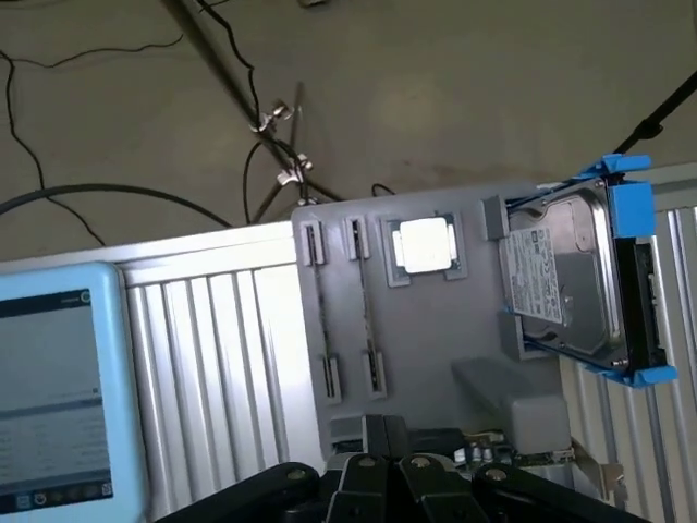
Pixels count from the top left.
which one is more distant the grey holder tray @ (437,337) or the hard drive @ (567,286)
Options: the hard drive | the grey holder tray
the grey holder tray
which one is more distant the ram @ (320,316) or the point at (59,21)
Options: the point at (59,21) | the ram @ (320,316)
the point at (59,21)
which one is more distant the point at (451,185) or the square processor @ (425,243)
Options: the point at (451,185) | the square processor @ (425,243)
the point at (451,185)
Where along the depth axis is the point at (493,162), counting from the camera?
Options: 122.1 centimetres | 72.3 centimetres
122.1 centimetres
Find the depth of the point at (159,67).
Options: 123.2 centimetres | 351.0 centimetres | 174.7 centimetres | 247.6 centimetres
123.2 centimetres
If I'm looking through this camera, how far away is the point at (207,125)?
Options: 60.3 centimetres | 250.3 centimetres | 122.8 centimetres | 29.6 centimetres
122.8 centimetres
